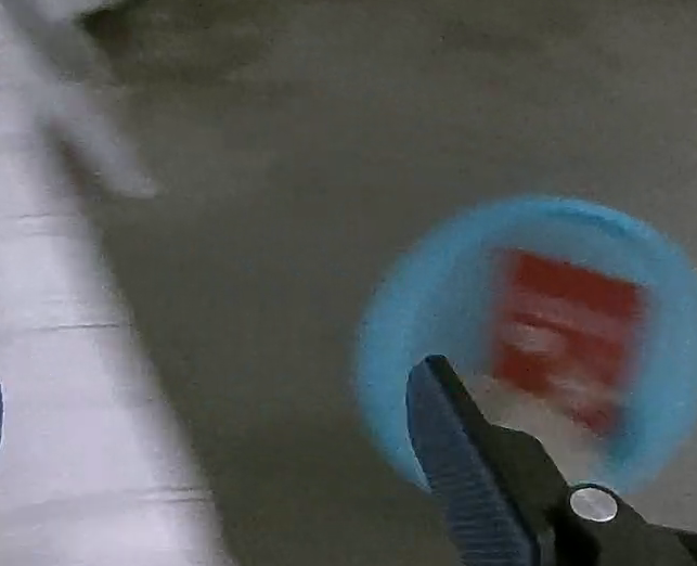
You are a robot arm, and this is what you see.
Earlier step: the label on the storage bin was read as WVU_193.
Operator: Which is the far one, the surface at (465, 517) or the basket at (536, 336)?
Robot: basket at (536, 336)
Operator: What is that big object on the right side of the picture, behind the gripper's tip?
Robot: It is a round, light blue container, open at the top.
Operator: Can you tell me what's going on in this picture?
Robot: A black gripper reaches over a round, light blue container with a red and white item inside, set on a dull grey surface with a pale, lined surface along the left.
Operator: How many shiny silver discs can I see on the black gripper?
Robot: There is one silver disc on the gripper.
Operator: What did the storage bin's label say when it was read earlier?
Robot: WVU_193
